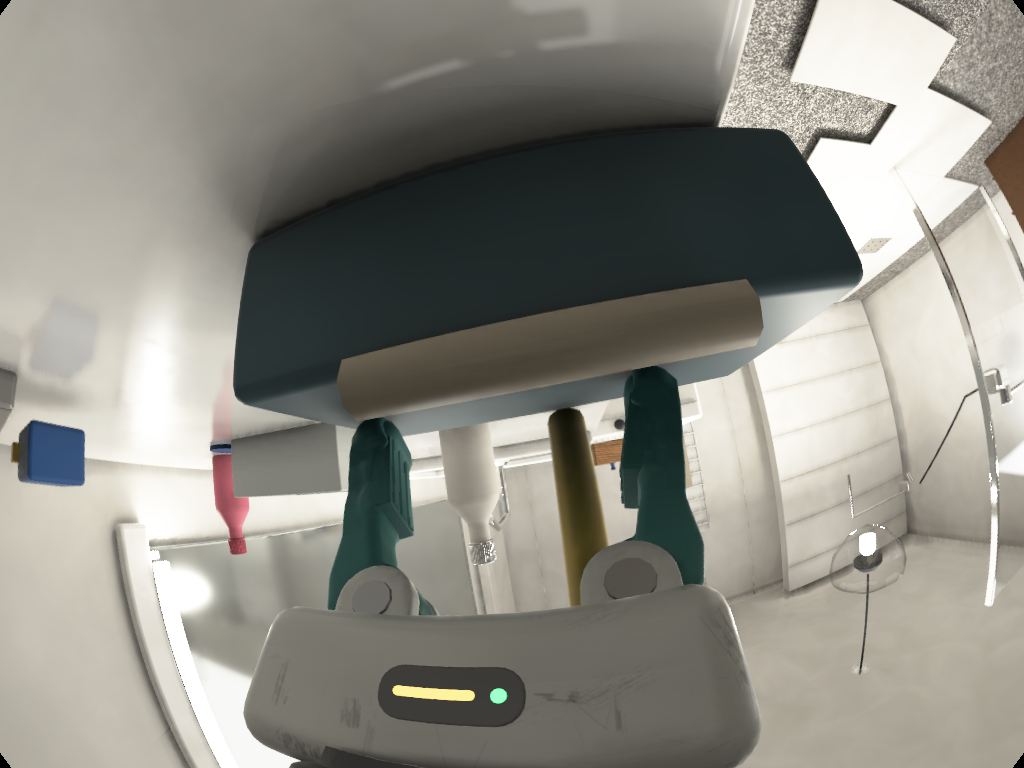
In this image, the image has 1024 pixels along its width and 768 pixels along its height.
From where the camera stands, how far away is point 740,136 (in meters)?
0.069

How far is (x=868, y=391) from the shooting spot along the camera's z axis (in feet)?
8.496

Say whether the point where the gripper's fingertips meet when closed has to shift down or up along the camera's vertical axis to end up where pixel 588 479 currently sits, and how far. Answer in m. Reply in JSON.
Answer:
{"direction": "down", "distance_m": 0.023}

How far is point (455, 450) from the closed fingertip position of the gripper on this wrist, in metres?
0.339

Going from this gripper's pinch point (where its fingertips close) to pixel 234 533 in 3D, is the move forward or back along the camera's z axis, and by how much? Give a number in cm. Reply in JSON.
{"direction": "forward", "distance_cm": 33.0}

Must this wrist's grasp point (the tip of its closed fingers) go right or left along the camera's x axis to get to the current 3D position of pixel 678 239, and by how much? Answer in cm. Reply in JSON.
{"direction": "right", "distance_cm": 3.3}

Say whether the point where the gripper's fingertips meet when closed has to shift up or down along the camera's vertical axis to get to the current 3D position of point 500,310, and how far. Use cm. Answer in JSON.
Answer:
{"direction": "up", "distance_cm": 2.4}

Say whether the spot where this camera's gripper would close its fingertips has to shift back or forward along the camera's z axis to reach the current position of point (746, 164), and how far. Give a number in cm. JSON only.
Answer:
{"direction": "back", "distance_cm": 5.6}

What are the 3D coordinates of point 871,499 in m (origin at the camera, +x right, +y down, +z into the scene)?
(3.466, 1.114, 2.376)

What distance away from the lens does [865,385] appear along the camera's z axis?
260.8 cm

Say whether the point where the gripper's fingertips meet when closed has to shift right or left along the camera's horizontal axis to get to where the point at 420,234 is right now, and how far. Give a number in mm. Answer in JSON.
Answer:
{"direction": "left", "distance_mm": 19}

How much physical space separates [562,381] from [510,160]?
54 millimetres

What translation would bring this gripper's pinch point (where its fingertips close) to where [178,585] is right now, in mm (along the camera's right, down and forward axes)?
(-711, 419, 383)

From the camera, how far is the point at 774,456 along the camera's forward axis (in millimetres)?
2718

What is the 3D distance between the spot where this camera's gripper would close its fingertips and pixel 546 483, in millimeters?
3415

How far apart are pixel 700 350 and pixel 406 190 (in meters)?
0.072

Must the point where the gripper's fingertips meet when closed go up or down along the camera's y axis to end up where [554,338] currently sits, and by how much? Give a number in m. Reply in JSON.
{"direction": "up", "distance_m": 0.018}

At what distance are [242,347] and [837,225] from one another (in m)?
0.148

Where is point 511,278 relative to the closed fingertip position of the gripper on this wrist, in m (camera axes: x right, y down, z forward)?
(0.000, -0.031, -0.053)

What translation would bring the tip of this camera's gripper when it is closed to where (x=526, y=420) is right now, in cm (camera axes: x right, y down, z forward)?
(2.1, 4.1, 42.0)
